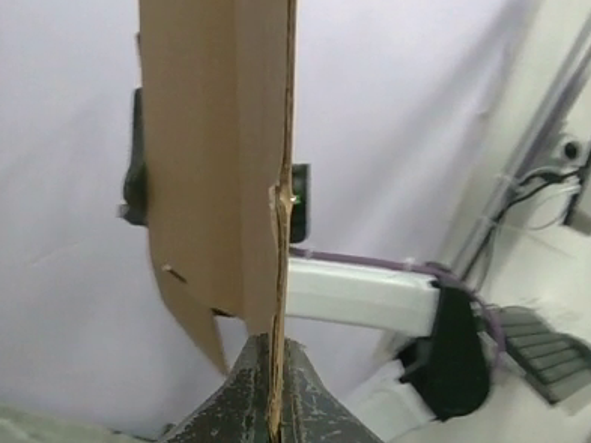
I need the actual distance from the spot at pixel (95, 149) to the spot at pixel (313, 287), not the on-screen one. 38.7 centimeters
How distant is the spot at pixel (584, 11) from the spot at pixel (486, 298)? 47.9 centimeters
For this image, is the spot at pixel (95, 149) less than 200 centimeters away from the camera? yes
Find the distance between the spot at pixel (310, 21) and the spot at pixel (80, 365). 57.1 centimeters
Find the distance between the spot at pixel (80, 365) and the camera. 82.0 centimeters
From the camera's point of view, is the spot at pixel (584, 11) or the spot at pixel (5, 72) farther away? the spot at pixel (584, 11)
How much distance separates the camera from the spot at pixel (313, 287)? 50.8 centimeters
